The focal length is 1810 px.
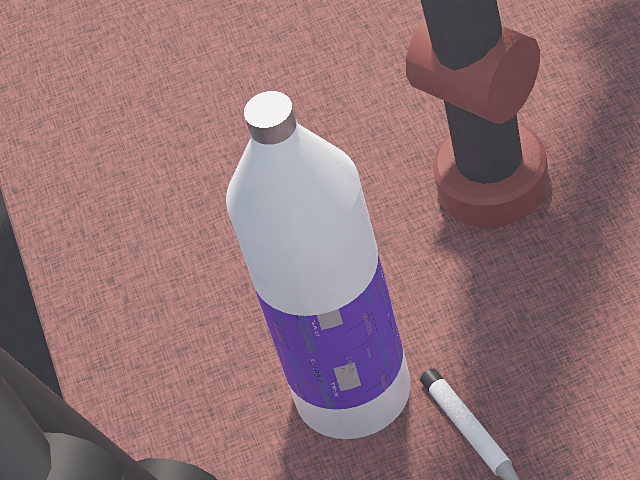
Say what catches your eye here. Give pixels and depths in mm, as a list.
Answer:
- bottle (317, 273): 1169 mm

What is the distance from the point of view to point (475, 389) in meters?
1.328

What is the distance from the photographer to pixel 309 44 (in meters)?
1.582

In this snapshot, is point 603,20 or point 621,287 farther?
point 603,20

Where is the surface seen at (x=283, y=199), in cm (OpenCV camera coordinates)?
(-2.3, -2.5, 113.1)

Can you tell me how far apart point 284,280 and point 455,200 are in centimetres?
26.9

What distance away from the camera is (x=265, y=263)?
46.00 inches

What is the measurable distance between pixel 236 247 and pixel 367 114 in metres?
0.167

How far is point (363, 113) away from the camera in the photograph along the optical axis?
151.9 cm

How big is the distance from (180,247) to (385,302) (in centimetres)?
27.2

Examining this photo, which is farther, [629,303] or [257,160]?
[629,303]

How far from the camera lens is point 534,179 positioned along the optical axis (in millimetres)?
1398

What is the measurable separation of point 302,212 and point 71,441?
25.0 centimetres

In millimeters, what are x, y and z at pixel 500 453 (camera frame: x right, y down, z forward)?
(127, 150, 1275)

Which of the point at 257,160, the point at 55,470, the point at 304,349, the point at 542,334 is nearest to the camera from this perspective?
the point at 55,470

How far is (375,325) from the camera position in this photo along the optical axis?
4.069 feet

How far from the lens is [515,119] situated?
1.375 metres

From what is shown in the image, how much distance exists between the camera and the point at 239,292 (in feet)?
4.675
